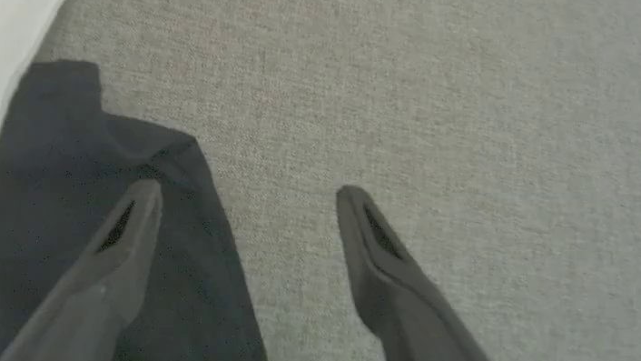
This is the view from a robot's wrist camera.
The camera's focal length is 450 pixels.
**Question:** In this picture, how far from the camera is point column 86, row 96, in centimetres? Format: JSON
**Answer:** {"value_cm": 12.4}

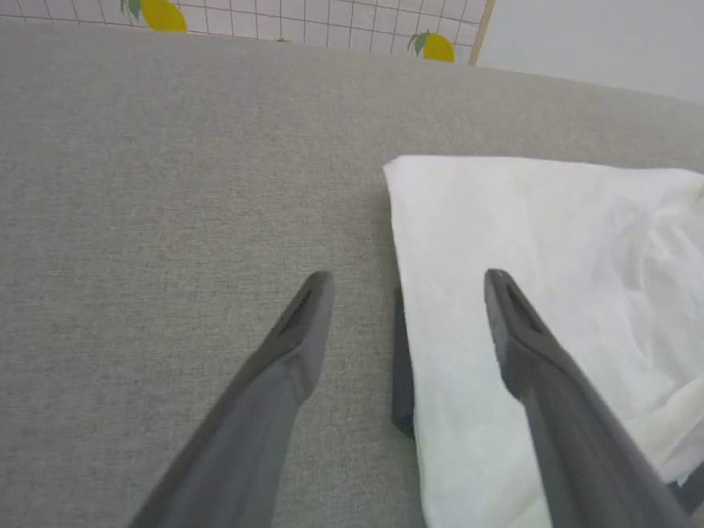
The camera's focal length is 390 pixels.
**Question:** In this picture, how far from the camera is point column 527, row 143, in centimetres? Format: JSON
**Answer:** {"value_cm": 31.7}

